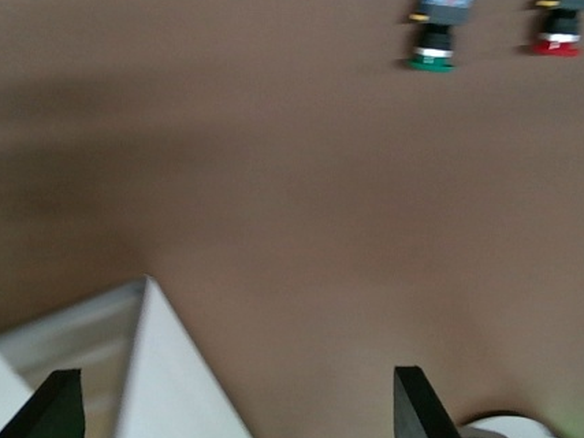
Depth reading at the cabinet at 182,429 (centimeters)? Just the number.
47.5

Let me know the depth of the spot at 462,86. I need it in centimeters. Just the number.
48.5

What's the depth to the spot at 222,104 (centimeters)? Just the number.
47.0

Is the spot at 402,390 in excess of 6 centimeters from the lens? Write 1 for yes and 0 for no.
1

